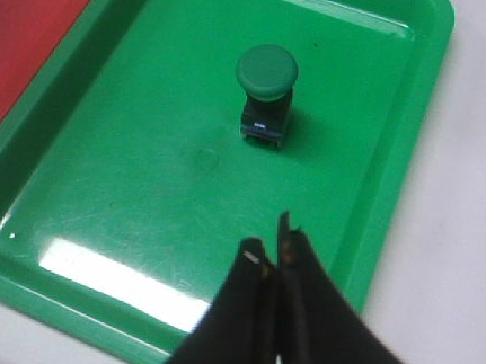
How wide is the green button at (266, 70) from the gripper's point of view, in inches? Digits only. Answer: 1.4
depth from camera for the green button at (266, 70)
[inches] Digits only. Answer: 13.2
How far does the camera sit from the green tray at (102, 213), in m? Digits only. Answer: 0.370
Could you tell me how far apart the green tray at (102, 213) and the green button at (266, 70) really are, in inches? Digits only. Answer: 5.8
